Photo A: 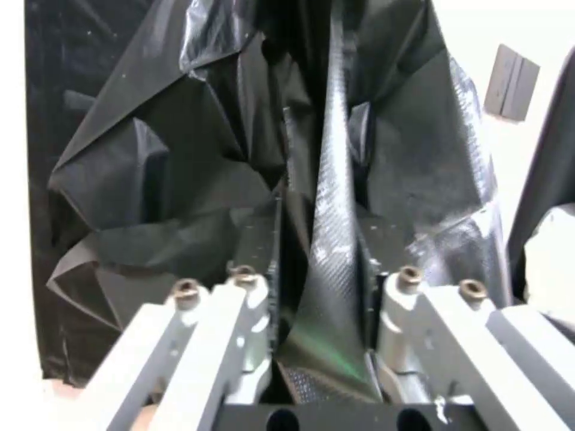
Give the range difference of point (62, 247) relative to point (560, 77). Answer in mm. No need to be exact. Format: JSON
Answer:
{"result_mm": -405}
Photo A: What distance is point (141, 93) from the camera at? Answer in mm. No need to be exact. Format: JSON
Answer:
{"result_mm": 172}
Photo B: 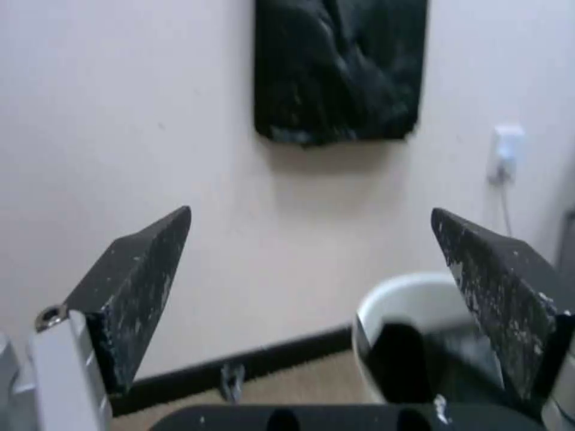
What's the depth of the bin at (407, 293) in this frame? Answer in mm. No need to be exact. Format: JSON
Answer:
{"result_mm": 405}
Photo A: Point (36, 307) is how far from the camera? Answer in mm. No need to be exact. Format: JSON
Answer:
{"result_mm": 225}
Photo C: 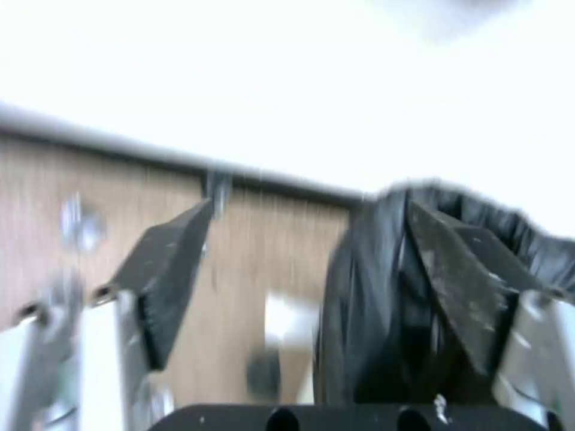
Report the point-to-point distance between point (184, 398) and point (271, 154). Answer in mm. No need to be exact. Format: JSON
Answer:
{"result_mm": 318}
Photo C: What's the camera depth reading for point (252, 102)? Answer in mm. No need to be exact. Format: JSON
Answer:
{"result_mm": 460}
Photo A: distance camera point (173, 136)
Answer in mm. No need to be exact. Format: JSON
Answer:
{"result_mm": 184}
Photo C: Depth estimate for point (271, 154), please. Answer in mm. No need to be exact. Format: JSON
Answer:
{"result_mm": 525}
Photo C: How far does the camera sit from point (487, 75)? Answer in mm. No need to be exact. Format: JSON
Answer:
{"result_mm": 411}
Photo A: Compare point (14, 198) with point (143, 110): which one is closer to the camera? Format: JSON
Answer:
{"result": "point (143, 110)"}
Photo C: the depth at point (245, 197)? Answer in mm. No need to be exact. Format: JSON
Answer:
{"result_mm": 567}
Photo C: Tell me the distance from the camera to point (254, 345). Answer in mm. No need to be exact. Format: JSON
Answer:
{"result_mm": 437}
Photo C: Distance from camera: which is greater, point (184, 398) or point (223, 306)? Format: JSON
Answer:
{"result": "point (223, 306)"}
